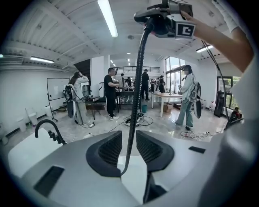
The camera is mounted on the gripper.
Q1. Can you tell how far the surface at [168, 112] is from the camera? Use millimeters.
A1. 2241 mm.

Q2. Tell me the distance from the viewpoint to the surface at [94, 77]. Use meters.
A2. 2.738 m.

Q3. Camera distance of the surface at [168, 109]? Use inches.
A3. 87.1 in.

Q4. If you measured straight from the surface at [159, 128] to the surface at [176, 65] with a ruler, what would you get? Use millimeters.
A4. 6087 mm.

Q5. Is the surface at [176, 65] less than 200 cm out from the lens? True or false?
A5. False.

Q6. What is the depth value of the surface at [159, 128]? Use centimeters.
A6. 139.2 cm.

